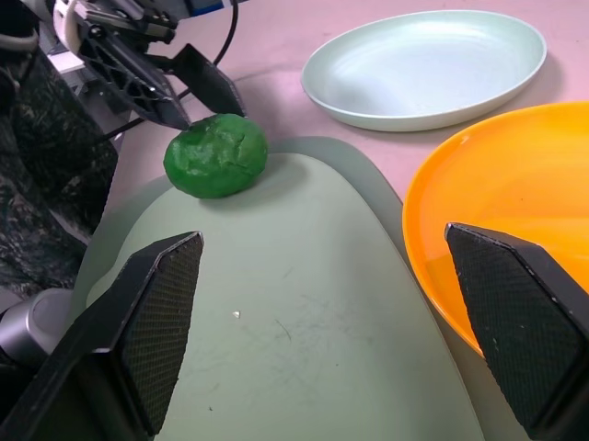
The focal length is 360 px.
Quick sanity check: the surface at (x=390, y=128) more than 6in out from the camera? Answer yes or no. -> yes
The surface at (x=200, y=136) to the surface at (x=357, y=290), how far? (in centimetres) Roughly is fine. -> approx. 13cm
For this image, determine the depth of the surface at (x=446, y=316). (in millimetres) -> approx. 141mm
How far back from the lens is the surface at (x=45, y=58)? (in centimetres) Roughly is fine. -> approx. 57cm
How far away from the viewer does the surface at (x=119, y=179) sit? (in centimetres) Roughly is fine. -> approx. 32cm
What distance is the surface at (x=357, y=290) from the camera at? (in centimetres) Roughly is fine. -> approx. 18cm
